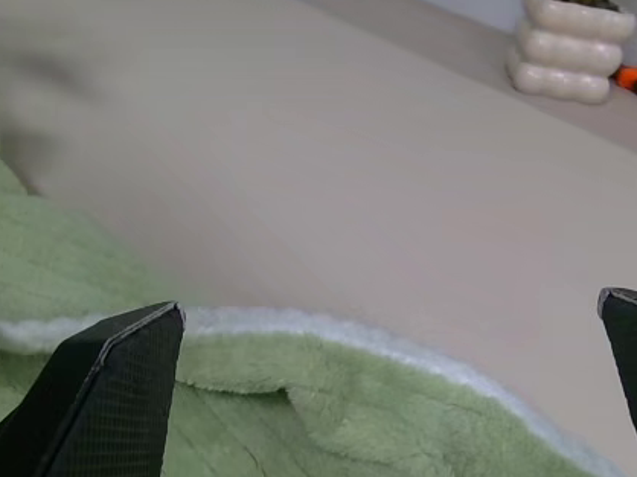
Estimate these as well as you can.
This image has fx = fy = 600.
The distance from the camera to point [345, 361] minus the distance to point [154, 425] comes out to 0.108 meters.
The photo places point [503, 81] at a depth of 0.570 meters.
From the camera's viewpoint, the farther of point [624, 337] and point [156, 259] is point [156, 259].
From point [49, 107] to point [156, 259] it is 0.177 meters.
